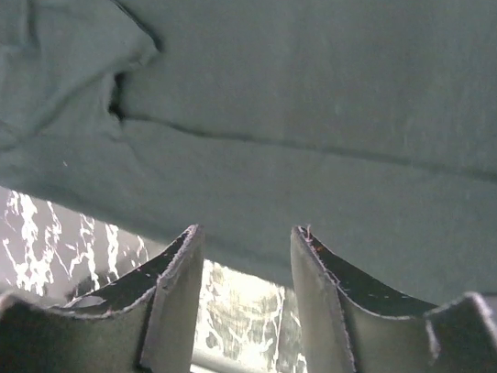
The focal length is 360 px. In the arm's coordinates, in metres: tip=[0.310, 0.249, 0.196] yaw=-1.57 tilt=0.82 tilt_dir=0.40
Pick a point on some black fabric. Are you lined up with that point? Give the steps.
Black fabric: at (355, 101)
Going straight down, the gripper lands at: (327, 184)
Gap right in the picture ≈ 0.022 m
Gap up in the picture ≈ 0.070 m
Picture right, in the arm's axes = (cos(yaw), sin(yaw)) = (cos(-1.57), sin(-1.57)) = (0.001, -1.000)
Picture up, in the arm's axes = (-sin(yaw), cos(yaw)) = (1.000, 0.001)
Move = gap right × picture right + gap up × picture up = 0.022 × (0.001, -1.000) + 0.070 × (1.000, 0.001) = (0.070, -0.022) m
New position = tip + move = (0.310, 0.249) + (0.070, -0.022) = (0.380, 0.227) m
Distance to move = √(0.070² + (-0.022)²) = 0.073 m
Lined up (within 0.02 m)? 0.073 ≥ 0.02, so no
